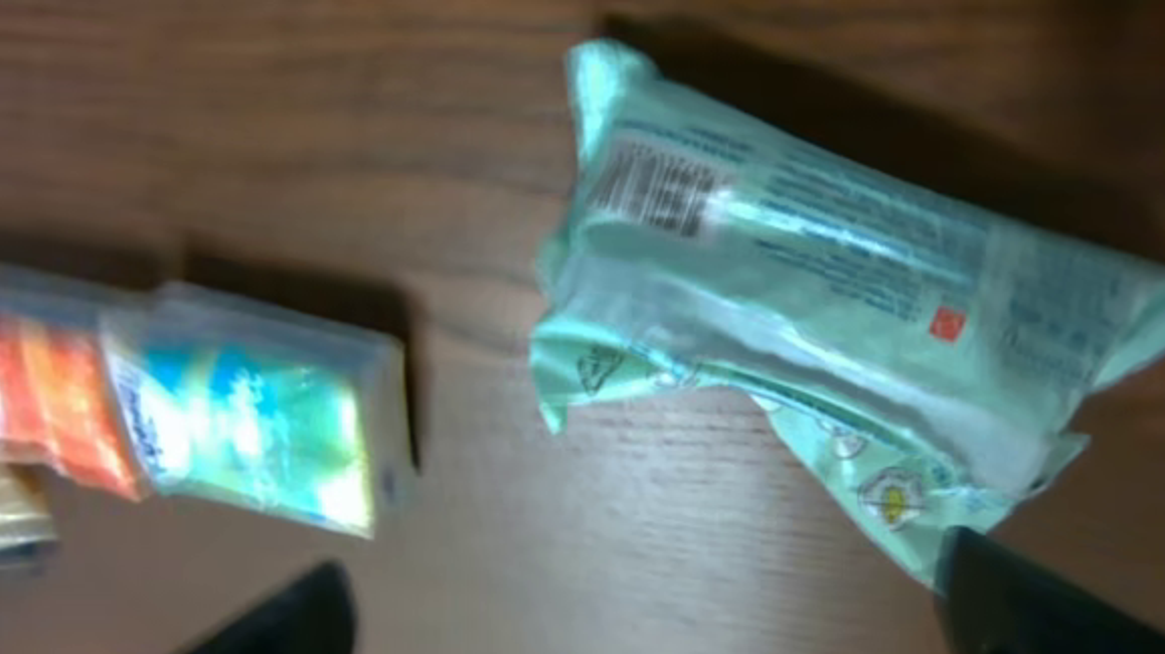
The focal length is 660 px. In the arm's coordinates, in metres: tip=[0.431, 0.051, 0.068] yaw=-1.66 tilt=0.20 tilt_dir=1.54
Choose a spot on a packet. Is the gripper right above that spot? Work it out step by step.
Packet: at (258, 385)
Spot straight below the gripper: (691, 366)
Error right in the picture ≈ -0.105 m
Error up in the picture ≈ -0.003 m
Picture right, in the arm's axes = (cos(yaw), sin(yaw)) = (cos(-1.66), sin(-1.66)) = (-0.089, -0.996)
Picture up, in the arm's axes = (-sin(yaw), cos(yaw)) = (0.996, -0.089)
Move = error right · picture right + error up · picture up = -0.105 · (-0.089, -0.996) + (-0.003) · (0.996, -0.089) = (0.006, 0.105) m
Goal = tip + move = (0.431, 0.051) + (0.006, 0.105) = (0.437, 0.156) m
Distance to move = √(0.006² + 0.105²) = 0.105 m
Lined up (within 0.02 m)? 0.105 ≥ 0.02, so no
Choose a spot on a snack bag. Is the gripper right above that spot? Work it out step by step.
Snack bag: at (53, 419)
Spot straight below the gripper: (691, 366)
Error right in the picture ≈ -0.178 m
Error up in the picture ≈ -0.023 m
Picture right, in the arm's axes = (cos(yaw), sin(yaw)) = (cos(-1.66), sin(-1.66)) = (-0.089, -0.996)
Picture up, in the arm's axes = (-sin(yaw), cos(yaw)) = (0.996, -0.089)
Move = error right · picture right + error up · picture up = -0.178 · (-0.089, -0.996) + (-0.023) · (0.996, -0.089) = (-0.007, 0.179) m
Goal = tip + move = (0.431, 0.051) + (-0.007, 0.179) = (0.424, 0.230) m
Distance to move = √((-0.007)² + 0.179²) = 0.179 m
Lined up (within 0.02 m)? 0.179 ≥ 0.02, so no
